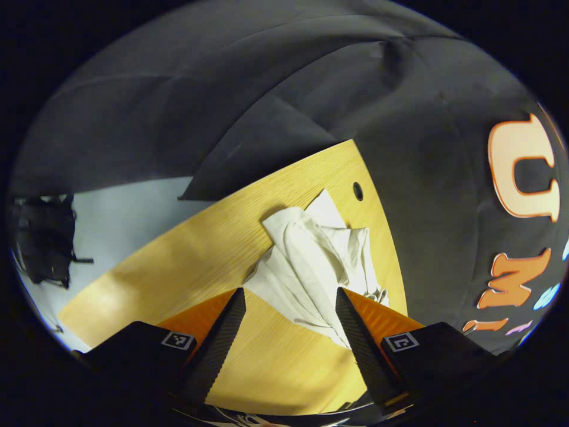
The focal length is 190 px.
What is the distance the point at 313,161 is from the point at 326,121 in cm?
22.7

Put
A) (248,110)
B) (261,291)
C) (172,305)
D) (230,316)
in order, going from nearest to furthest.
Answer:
1. (230,316)
2. (172,305)
3. (261,291)
4. (248,110)

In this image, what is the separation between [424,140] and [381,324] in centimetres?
57.6

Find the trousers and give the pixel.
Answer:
(315, 260)

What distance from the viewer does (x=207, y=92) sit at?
312 millimetres

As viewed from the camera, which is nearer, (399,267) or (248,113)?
(248,113)

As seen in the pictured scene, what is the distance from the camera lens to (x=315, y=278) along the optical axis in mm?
271

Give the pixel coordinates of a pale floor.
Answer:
[120,213]

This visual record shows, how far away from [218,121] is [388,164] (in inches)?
21.48

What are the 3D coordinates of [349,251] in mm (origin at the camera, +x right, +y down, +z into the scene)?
(139, 93, 383)

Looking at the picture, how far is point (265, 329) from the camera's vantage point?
22.9cm

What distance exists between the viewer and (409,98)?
33.4 centimetres

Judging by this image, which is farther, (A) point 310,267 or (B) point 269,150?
(B) point 269,150

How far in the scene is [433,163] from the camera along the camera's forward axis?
0.421m

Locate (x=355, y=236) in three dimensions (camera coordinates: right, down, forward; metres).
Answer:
(0.156, 0.058, 0.392)

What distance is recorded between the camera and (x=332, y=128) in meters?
0.526

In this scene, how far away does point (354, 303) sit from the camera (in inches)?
4.38

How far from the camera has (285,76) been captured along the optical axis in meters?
0.333

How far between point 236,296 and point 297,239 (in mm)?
168
